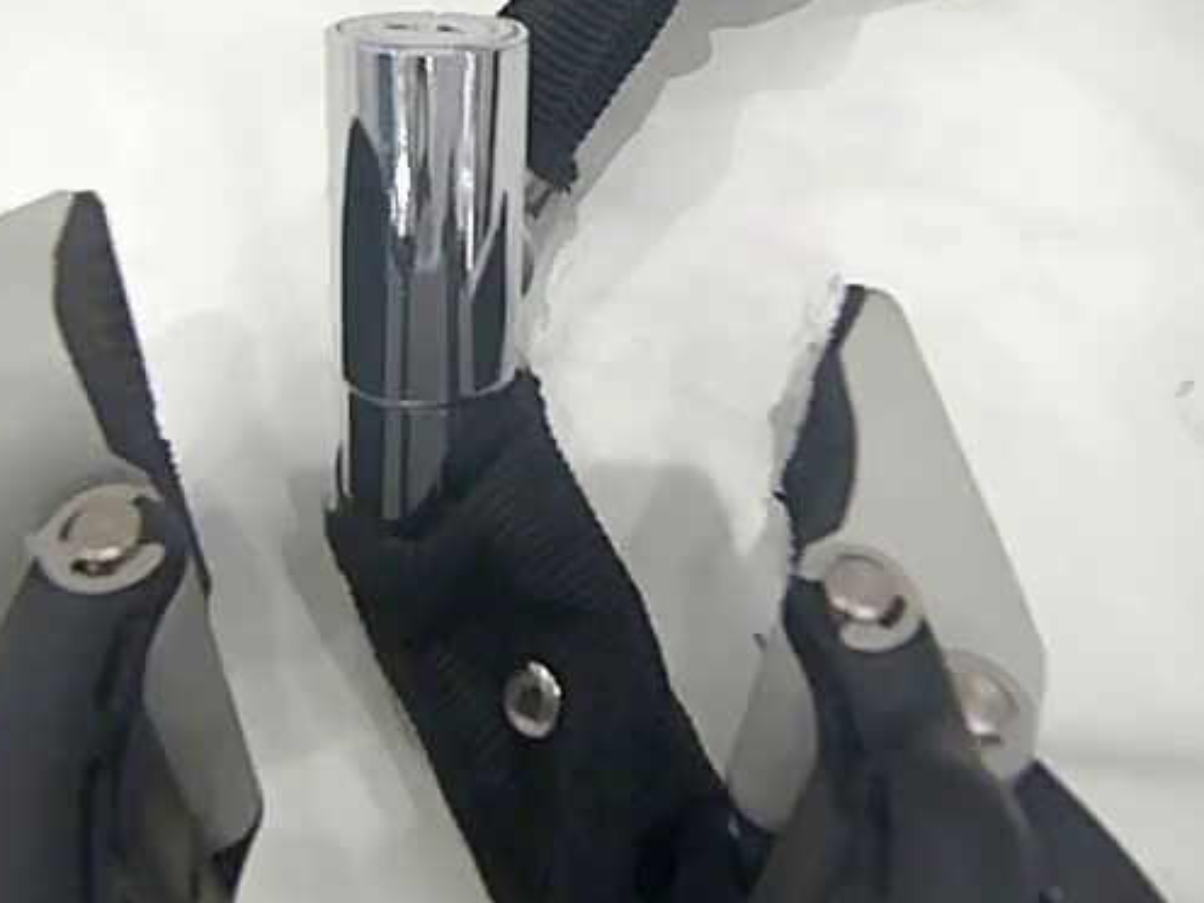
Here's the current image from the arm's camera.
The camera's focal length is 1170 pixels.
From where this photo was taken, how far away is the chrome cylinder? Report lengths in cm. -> 10.0 centimetres
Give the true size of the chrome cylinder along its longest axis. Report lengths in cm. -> 4.6 centimetres
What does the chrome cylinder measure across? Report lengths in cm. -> 1.7 centimetres
